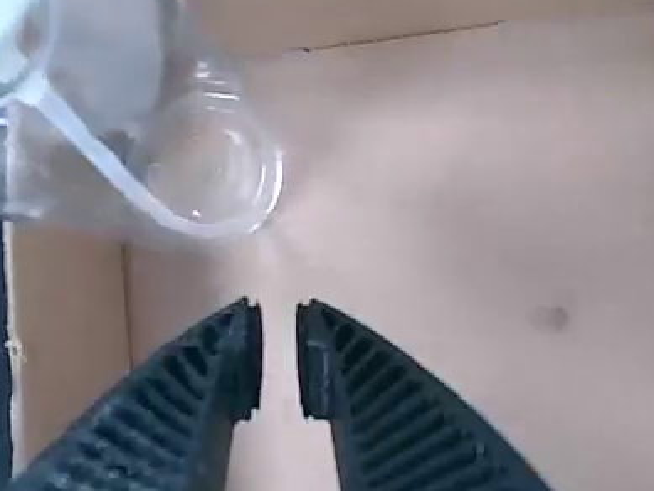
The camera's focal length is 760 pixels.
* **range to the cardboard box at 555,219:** 0.176 m
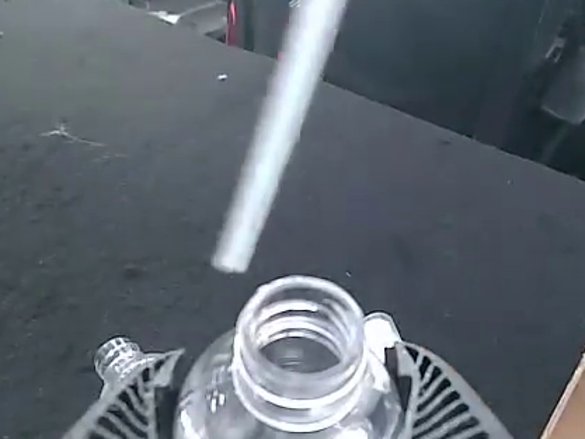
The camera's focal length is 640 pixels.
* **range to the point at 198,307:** 0.306 m
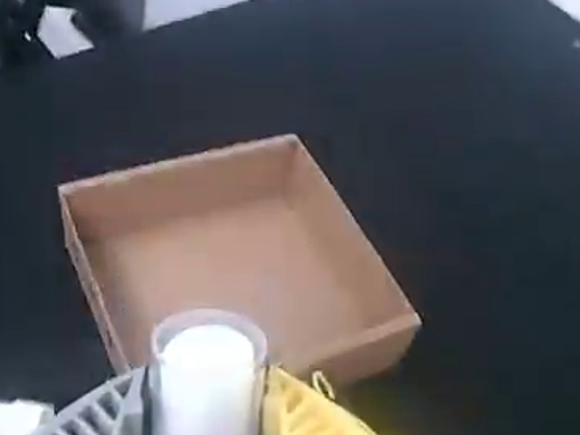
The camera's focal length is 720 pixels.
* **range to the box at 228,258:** 0.464 m
